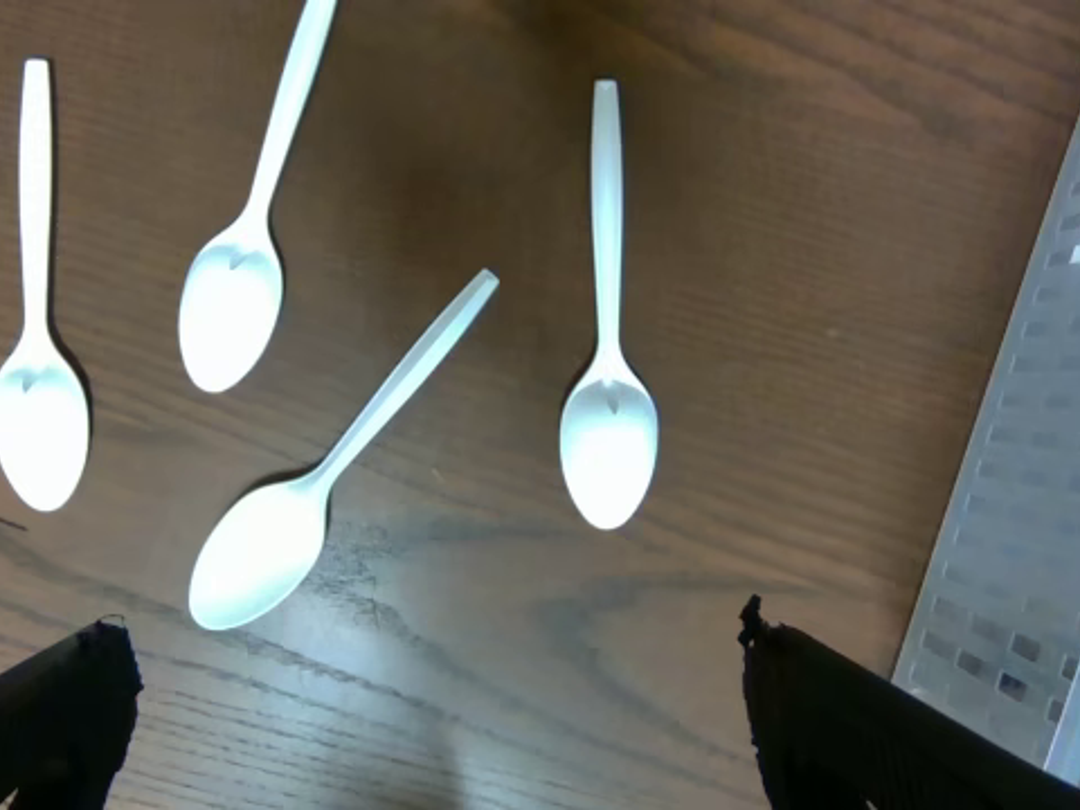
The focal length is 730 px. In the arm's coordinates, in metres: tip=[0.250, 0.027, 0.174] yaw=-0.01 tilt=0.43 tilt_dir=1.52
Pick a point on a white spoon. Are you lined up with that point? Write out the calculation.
White spoon: at (39, 401)
Going straight down, the gripper lands at: (418, 481)
Error right in the picture ≈ -0.144 m
Error up in the picture ≈ 0.029 m
Picture right, in the arm's axes = (cos(yaw), sin(yaw)) = (cos(-0.01), sin(-0.01)) = (1.000, -0.010)
Picture up, in the arm's axes = (-sin(yaw), cos(yaw)) = (0.010, 1.000)
Move = error right × picture right + error up × picture up = -0.144 × (1.000, -0.010) + 0.029 × (0.010, 1.000) = (-0.144, 0.030) m
New position = tip + move = (0.250, 0.027) + (-0.144, 0.030) = (0.106, 0.057) m
Distance to move = √((-0.144)² + 0.030²) = 0.147 m
Lined up (within 0.02 m)? 0.147 ≥ 0.02, so no
